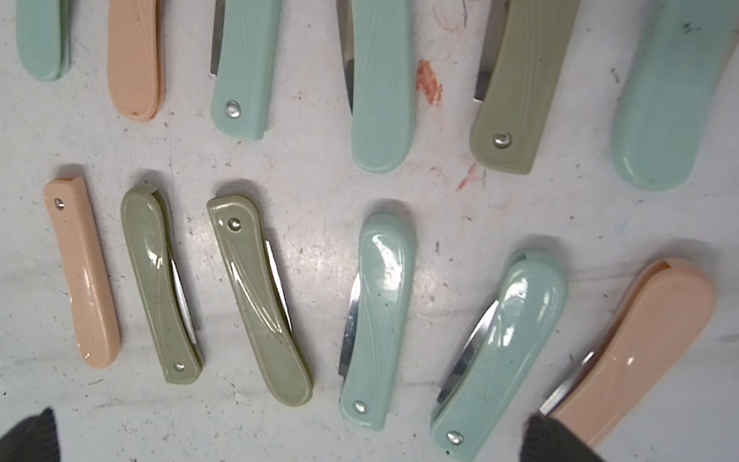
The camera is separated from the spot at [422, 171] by 18.7 centimetres.
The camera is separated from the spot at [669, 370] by 20.9 centimetres.
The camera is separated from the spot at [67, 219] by 20.8 centimetres.
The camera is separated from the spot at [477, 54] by 16.7 centimetres.
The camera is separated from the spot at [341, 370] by 22.5 centimetres.
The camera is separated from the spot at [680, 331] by 19.1 centimetres.
